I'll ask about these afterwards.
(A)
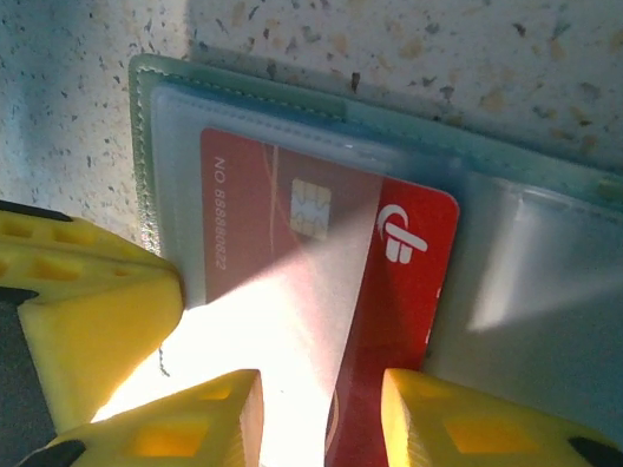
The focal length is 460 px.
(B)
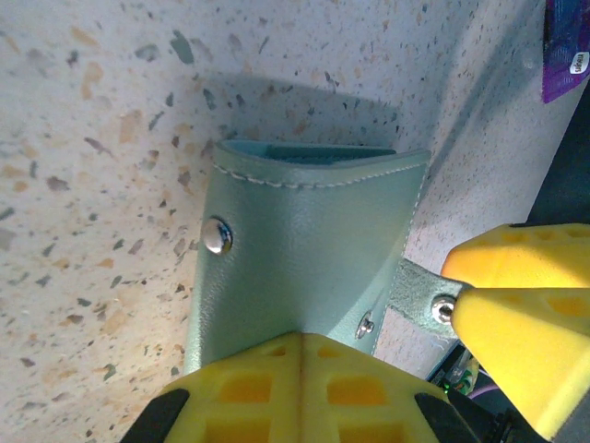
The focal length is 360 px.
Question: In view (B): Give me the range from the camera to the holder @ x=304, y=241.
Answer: about 7.2 centimetres

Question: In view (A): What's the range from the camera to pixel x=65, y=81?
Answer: about 14.3 centimetres

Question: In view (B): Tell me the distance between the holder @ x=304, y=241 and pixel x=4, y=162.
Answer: about 4.9 centimetres

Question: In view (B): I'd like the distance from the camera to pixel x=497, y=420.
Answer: about 36.8 centimetres

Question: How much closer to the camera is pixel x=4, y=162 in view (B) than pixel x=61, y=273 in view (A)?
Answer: 6.0 centimetres

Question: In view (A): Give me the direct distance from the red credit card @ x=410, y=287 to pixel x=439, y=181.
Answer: about 2.0 centimetres

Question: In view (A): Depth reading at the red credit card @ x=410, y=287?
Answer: about 8.4 centimetres

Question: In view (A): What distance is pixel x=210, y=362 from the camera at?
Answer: about 13.4 centimetres

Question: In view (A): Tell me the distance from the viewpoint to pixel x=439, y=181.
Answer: about 7.6 centimetres

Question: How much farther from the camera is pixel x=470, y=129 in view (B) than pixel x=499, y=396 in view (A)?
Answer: 9.5 centimetres

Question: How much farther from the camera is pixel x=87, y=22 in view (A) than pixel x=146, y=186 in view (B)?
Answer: 6.6 centimetres

